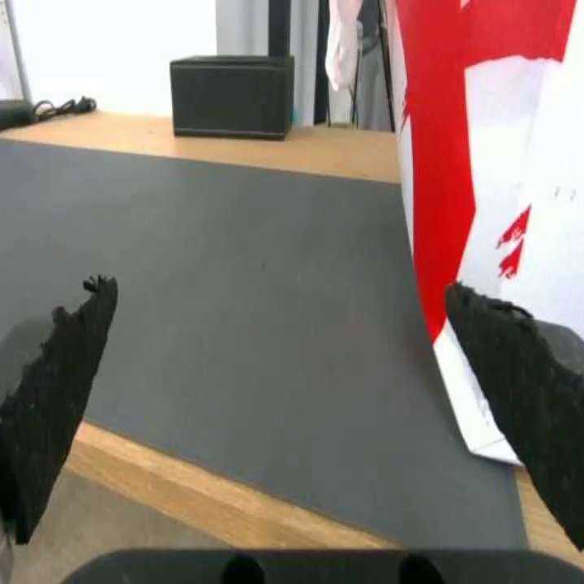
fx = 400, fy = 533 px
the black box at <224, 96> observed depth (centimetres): 68
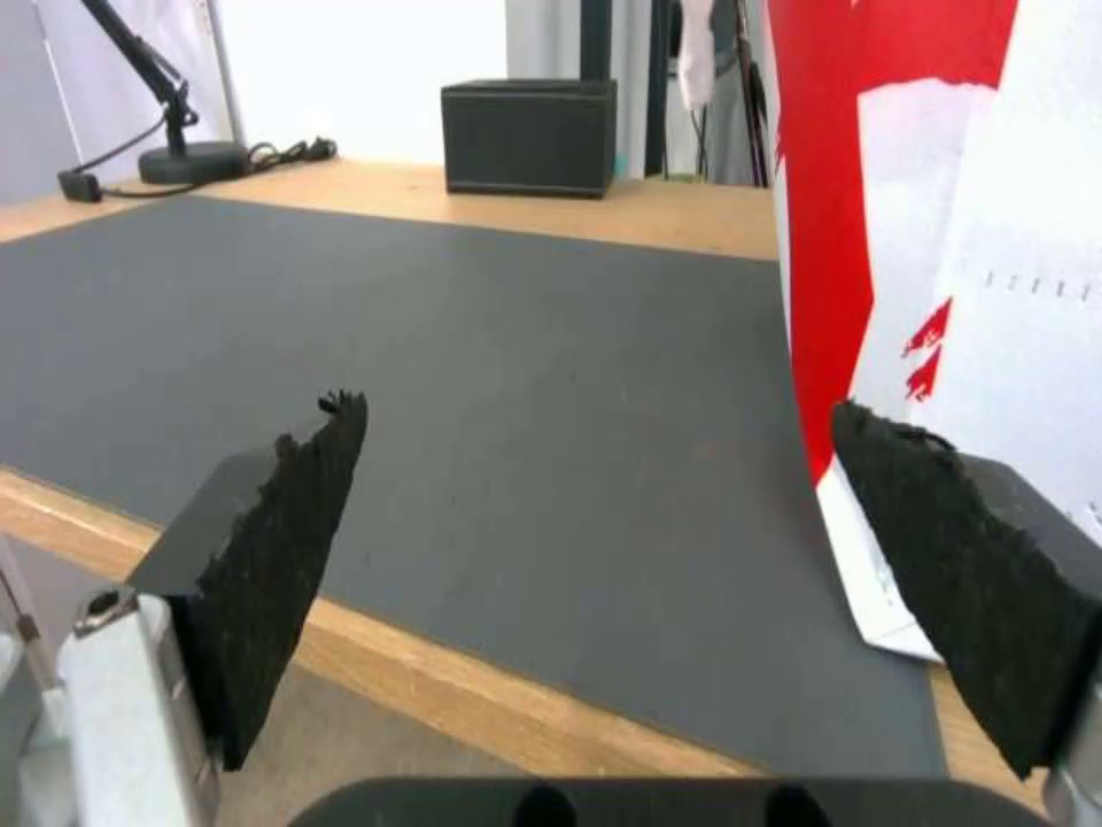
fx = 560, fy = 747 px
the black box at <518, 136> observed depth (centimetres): 68
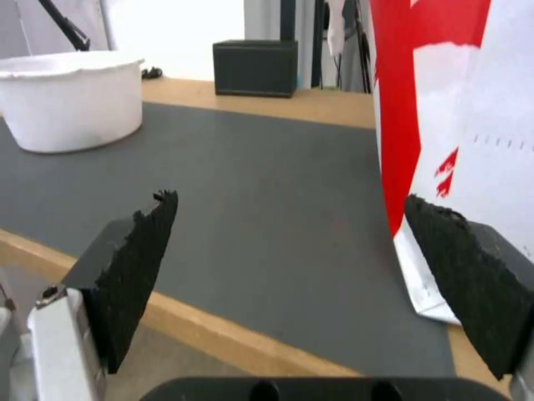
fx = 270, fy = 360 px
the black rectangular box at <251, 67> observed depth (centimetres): 68
